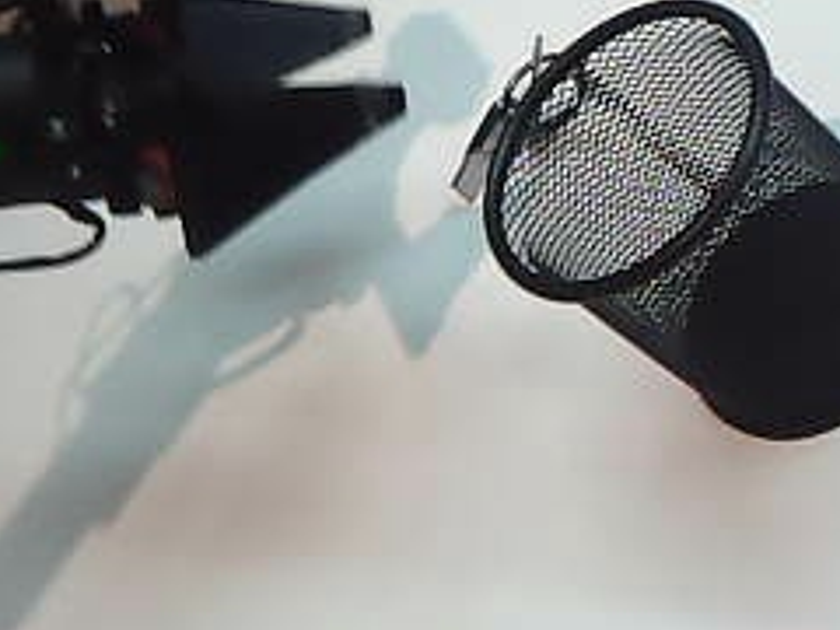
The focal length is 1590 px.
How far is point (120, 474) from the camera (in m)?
0.68
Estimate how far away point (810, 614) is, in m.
0.42
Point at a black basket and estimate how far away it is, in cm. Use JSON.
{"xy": [666, 190], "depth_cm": 46.0}
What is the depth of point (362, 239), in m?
0.64
